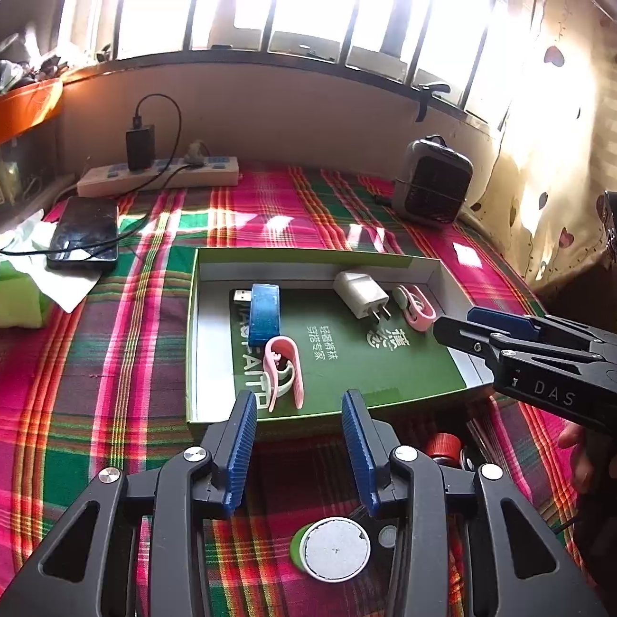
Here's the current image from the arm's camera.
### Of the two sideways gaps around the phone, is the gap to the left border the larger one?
no

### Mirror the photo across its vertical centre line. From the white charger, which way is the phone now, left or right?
right

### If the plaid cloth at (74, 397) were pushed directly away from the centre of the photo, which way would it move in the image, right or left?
left

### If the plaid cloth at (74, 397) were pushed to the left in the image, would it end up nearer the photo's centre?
no

